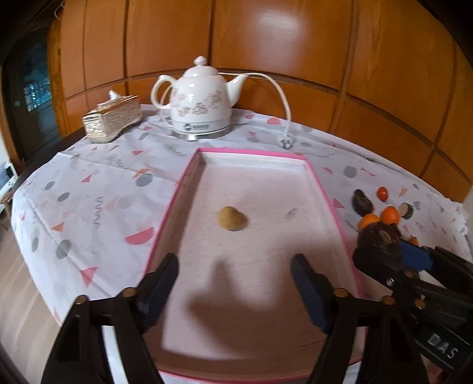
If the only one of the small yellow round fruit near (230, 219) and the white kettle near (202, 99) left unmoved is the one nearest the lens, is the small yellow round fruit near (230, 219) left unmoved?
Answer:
yes
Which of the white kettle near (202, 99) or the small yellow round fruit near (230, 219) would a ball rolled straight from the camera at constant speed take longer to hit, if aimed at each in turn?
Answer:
the white kettle
